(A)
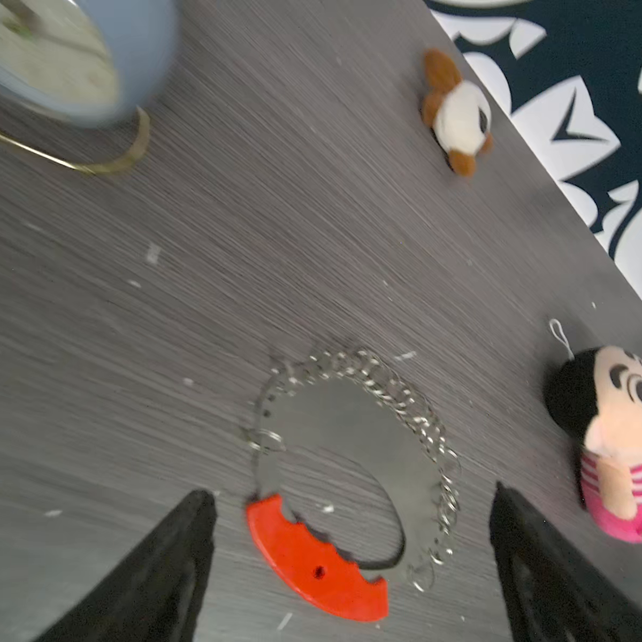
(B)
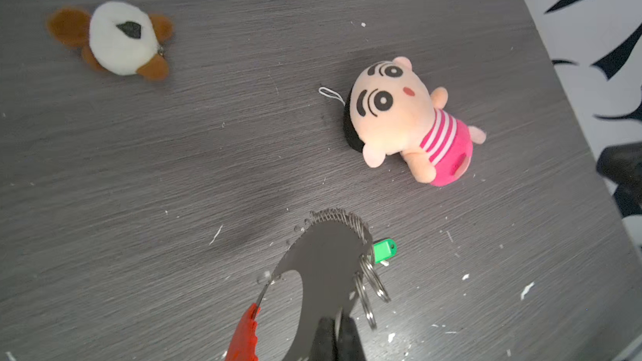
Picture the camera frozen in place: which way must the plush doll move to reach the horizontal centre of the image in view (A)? Left.
